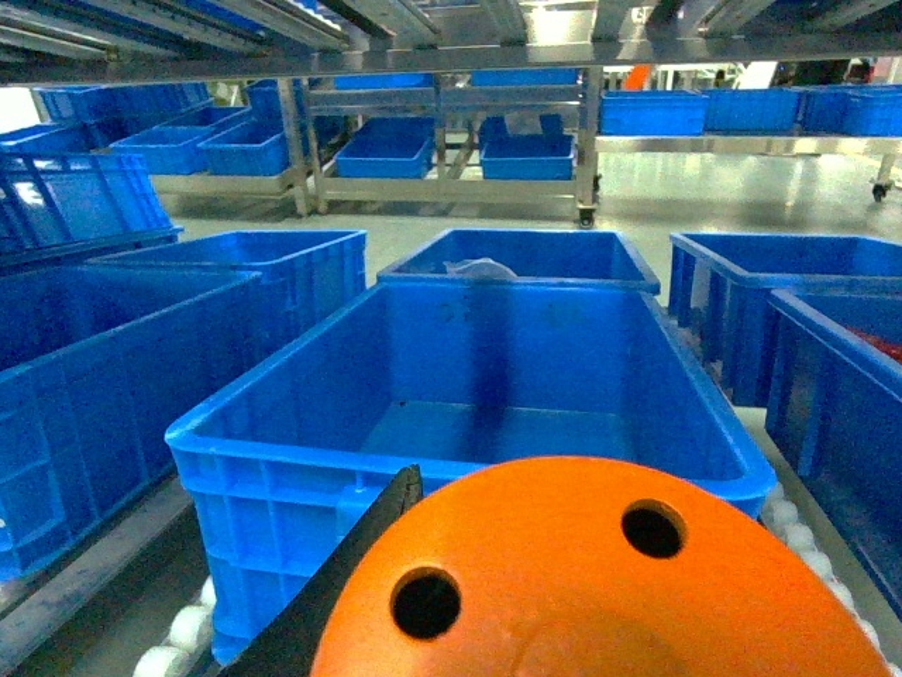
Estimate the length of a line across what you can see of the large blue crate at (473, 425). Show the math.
Real size ≈ 35.7 cm
Endpoints: (195, 503), (696, 364)
Size in the image = √((696 − 195)² + (503 − 364)²) = 520 px
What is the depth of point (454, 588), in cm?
6.7
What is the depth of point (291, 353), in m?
0.44
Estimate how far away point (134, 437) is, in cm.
53.4
